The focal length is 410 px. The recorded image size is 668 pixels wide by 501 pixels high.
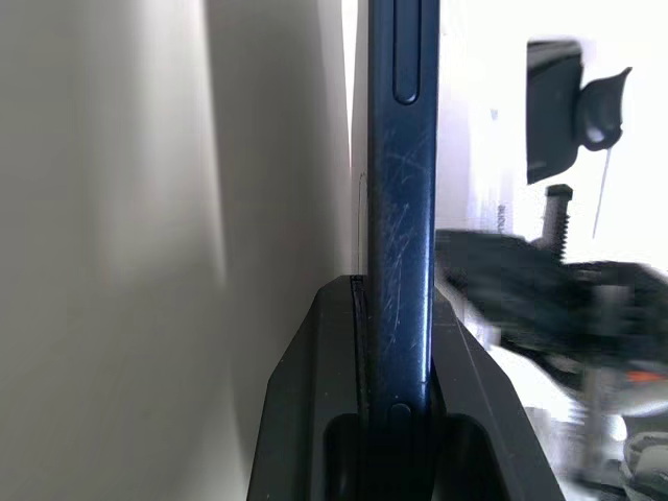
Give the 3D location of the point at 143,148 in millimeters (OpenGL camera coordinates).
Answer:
(-40, 22, -84)

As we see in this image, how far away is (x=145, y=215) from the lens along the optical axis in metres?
0.084

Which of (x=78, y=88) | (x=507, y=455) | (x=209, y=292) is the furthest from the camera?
(x=209, y=292)

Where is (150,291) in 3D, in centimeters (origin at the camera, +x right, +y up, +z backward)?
(-3.8, -0.8, -8.4)

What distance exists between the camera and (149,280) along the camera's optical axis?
0.275 feet

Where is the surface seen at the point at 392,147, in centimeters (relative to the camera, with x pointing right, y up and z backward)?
(0.8, 1.5, -6.0)

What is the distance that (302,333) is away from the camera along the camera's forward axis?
7.3 cm

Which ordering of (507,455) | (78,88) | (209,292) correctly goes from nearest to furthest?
(507,455) < (78,88) < (209,292)

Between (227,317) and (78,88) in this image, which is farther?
(227,317)

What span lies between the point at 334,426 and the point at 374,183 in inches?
1.39

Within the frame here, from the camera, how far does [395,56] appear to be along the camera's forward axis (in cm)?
6.0

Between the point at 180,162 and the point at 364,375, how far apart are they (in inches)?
2.43

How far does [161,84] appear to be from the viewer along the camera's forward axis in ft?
0.288

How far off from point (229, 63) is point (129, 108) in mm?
32

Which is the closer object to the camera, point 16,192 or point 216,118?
point 16,192

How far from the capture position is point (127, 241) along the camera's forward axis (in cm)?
8.1

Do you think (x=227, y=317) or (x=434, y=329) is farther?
(x=227, y=317)

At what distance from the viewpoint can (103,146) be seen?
0.256ft

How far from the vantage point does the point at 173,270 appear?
0.290ft

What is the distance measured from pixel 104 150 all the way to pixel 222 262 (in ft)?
0.114

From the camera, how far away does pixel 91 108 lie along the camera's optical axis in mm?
76

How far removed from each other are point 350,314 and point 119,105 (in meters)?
0.061
